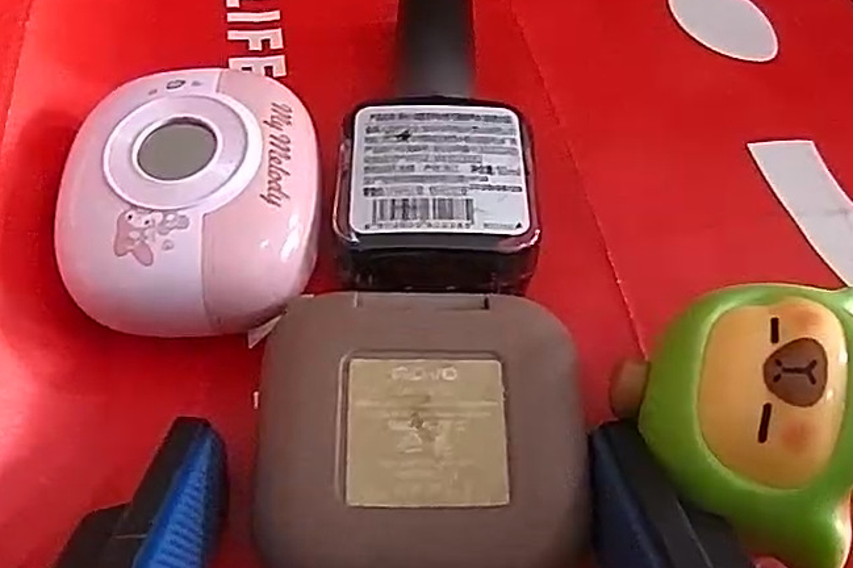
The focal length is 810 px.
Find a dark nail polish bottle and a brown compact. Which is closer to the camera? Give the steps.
Dark nail polish bottle: pixel (439, 186), depth ~ 13.4 cm
Brown compact: pixel (423, 441), depth ~ 10.8 cm
Depths: 10.8 < 13.4
Closer: brown compact
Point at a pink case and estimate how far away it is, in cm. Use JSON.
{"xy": [205, 245], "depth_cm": 12.2}
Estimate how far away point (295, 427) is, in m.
0.11
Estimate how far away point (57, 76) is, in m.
0.15
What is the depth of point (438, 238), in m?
0.13
